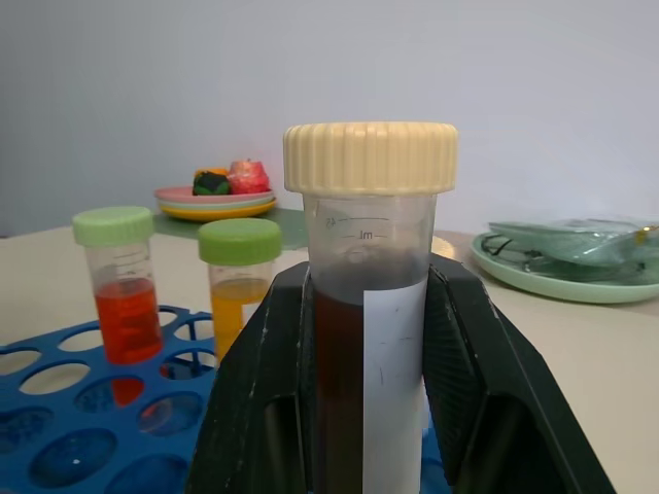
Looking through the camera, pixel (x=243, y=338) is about 6.8 cm away.
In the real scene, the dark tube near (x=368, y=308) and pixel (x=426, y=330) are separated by 1.6 cm, point to point.
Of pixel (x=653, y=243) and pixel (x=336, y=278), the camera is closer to pixel (x=336, y=278).
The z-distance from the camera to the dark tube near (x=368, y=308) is 7.4 cm.
